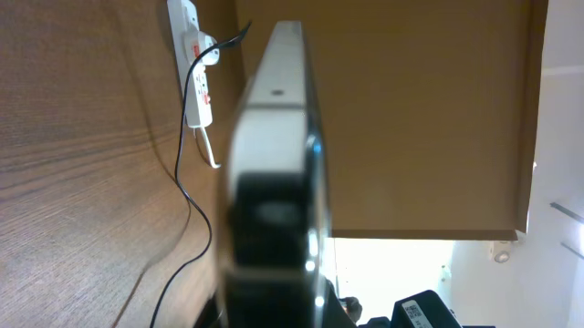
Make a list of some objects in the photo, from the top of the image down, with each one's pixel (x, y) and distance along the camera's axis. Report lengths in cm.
- white power strip: [182, 15]; 46.4 cm
- white power plug: [196, 41]; 45.4 cm
- brown cardboard box: [429, 108]; 78.0 cm

